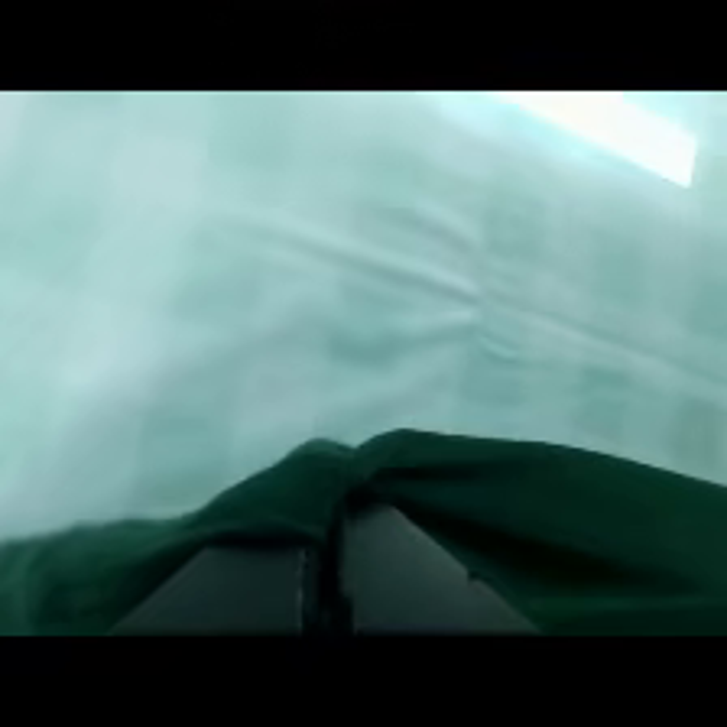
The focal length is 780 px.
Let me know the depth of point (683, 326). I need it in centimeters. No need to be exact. I'd estimate 48 cm.
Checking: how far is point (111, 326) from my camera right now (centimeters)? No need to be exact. Its depth is about 34 cm.
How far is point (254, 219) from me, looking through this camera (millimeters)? It's roughly 373 mm from the lens.
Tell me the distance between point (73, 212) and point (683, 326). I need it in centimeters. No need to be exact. Roughly 36 cm in a straight line.
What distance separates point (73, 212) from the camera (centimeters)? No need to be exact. Maybe 34 cm.
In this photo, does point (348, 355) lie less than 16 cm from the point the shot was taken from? no
